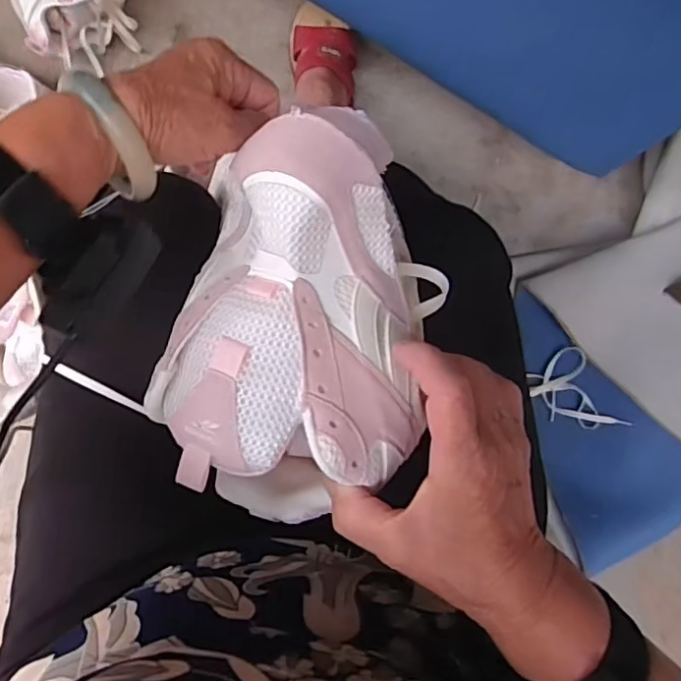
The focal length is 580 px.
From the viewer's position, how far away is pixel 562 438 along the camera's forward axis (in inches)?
33.46

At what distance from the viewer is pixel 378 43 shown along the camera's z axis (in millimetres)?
796

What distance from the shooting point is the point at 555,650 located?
0.266 metres

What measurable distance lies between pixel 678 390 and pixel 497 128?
56.5 centimetres

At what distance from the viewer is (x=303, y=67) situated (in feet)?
2.423

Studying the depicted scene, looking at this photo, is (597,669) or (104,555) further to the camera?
(104,555)

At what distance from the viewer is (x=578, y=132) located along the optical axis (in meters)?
0.728

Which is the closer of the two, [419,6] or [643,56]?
[643,56]

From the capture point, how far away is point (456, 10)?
74.6 centimetres

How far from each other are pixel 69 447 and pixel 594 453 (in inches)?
28.25

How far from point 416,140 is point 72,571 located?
0.698 meters

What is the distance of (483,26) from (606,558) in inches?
29.18

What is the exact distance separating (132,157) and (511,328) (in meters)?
0.299

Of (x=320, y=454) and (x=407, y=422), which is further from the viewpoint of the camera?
(x=407, y=422)

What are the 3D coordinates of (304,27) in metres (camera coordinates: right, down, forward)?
(-0.051, -0.425, 0.780)

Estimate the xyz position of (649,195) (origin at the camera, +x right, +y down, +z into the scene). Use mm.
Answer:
(428, -204, 836)

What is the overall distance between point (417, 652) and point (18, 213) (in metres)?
0.287

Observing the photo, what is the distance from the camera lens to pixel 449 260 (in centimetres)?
48.9

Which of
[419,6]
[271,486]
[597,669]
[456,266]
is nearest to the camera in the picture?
[597,669]

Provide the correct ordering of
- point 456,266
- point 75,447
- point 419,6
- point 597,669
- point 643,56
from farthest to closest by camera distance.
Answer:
point 419,6, point 643,56, point 456,266, point 75,447, point 597,669

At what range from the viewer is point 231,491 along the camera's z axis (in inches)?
12.80

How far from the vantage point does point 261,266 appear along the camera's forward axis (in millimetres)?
303

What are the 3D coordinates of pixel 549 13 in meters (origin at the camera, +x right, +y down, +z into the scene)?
(0.250, -0.395, 0.711)
